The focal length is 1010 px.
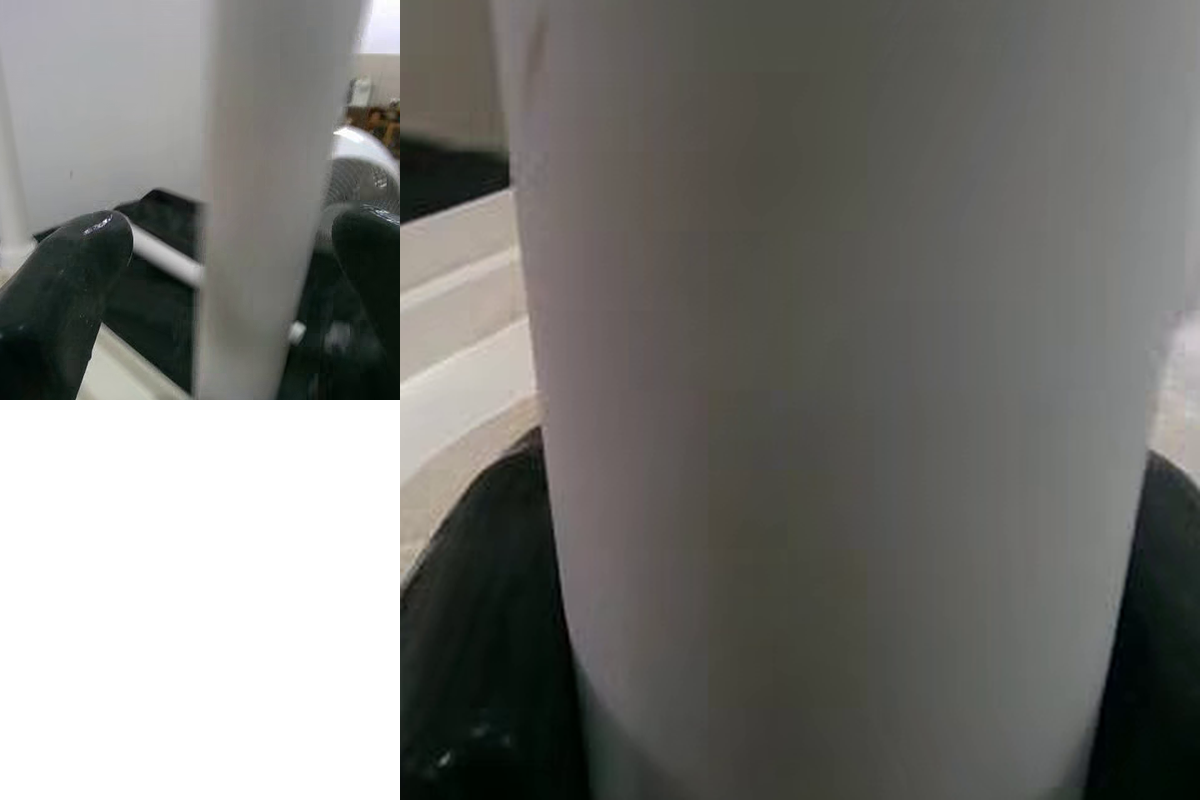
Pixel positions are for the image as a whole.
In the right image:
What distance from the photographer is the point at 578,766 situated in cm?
6.4

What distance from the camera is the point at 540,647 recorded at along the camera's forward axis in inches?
2.36

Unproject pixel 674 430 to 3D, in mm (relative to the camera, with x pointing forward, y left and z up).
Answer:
(53, 7, -2)

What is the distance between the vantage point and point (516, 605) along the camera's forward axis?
0.061 metres

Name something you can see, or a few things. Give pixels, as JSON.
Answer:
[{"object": "upright white table leg", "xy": [832, 249]}]

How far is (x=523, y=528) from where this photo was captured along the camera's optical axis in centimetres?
6.7

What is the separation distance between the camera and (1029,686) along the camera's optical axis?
5.9 cm

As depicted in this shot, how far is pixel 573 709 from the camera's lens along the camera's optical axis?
62 mm

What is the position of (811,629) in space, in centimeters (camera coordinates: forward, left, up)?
(5.5, 0.0, -1.2)

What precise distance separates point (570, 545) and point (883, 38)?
0.112ft

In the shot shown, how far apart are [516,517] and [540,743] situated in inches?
0.67

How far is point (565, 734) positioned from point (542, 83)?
0.039 meters

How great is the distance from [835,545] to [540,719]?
20 mm

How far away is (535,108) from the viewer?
0.055 meters

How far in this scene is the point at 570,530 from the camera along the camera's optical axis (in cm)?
6.0
